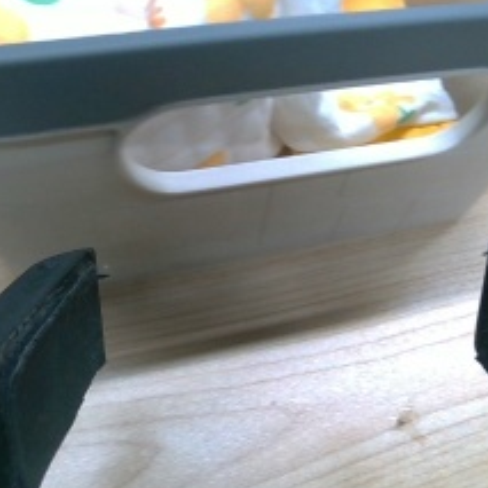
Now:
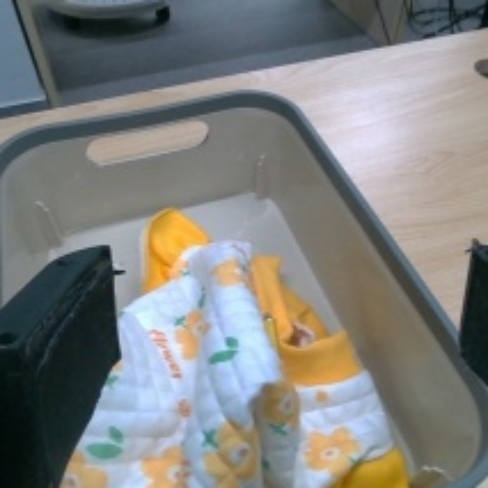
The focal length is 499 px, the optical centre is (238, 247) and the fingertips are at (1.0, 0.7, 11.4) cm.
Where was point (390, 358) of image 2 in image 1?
out of view
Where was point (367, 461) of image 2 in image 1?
[418, 125]
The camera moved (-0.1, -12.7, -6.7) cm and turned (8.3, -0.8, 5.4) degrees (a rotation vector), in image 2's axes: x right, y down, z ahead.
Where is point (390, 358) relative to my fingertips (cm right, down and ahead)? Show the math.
Match in image 1: out of view, so can't triangulate
Estimated depth ≈ 26.5 cm
Right of the camera = (x − centre x) × depth ÷ focal length = (390 − 238) × 26.5 ÷ 499 = 8.1 cm
Down from the camera = (y − centre y) × depth ÷ focal length = (358 − 247) × 26.5 ÷ 499 = 5.9 cm
Offset = (right, down, depth) − fingertips = (8.1, 5.9, 26.5) − (1.0, 0.7, 11.4) = (7.1, 5.2, 15.1) cm
Is that point where the fingertips would close? no
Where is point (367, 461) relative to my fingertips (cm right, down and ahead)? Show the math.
Match in image 1: (418, 125)
Lens distortion: small
With the camera's turn undone = (418, 125) rotated by (-8.3, 0.8, -5.4) degrees = (412, 183)
Disparity in y = 183 − 461 = -278 px
Pixels from centre = 183 − 247 = -64 px
Depth = (focal length × move down − pixels from centre × move ahead) ÷ disparity = (499 × (-12.7) − (-64) × (-6.7)) ÷ (-278) = (-6337.3 − 428.8) ÷ (-278) = -6766.1 ÷ (-278) = 24.3 cm
Right of the camera = (x − centre x) × depth ÷ focal length = (367 − 238) × 24.3 ÷ 499 = 6.3 cm
Down from the camera = (y − centre y) × depth ÷ focal length = (461 − 247) × 24.3 ÷ 499 = 10.4 cm
Offset = (right, down, depth) − fingertips = (6.3, 10.4, 24.3) − (1.0, 0.7, 11.4) = (5.3, 9.7, 12.9) cm
Is that point where the fingertips would close? no
